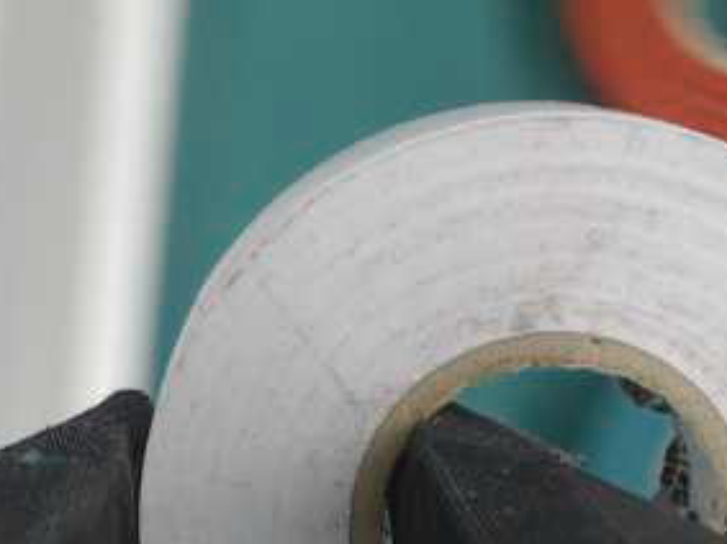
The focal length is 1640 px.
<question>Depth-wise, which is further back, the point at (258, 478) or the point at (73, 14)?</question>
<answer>point at (73, 14)</answer>
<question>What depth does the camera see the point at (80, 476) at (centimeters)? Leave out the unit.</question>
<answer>12.5</answer>
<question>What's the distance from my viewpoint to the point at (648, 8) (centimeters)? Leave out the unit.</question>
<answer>34.1</answer>
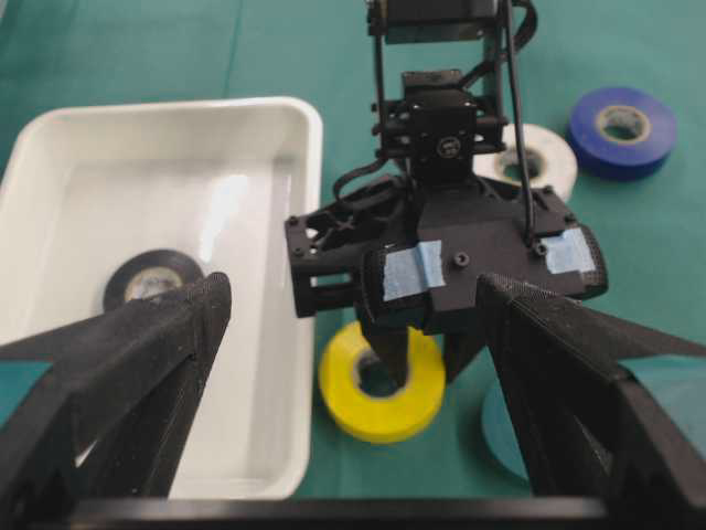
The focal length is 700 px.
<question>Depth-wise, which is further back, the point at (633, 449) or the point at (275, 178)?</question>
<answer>point at (275, 178)</answer>
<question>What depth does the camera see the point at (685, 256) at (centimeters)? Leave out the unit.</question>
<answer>46.1</answer>
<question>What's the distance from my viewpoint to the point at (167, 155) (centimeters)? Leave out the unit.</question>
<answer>53.6</answer>
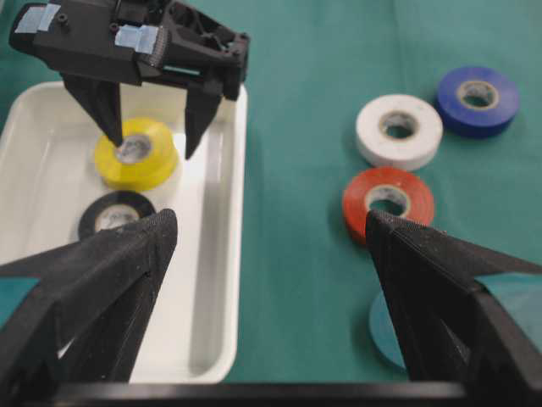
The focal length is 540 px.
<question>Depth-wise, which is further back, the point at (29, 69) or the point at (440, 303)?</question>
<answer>point at (29, 69)</answer>
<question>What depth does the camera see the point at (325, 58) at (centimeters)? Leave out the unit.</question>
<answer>56.3</answer>
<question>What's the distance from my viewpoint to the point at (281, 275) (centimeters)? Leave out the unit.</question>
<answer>43.6</answer>
